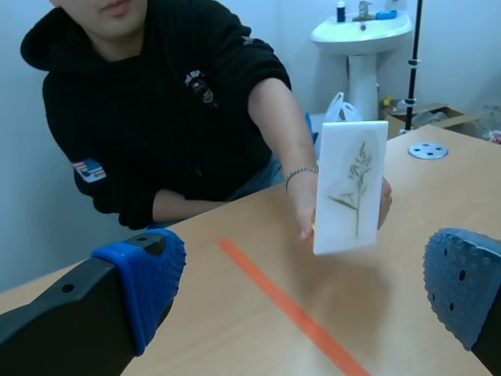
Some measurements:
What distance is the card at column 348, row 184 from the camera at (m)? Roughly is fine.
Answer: about 0.41 m
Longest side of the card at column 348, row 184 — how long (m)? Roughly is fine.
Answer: about 0.14 m
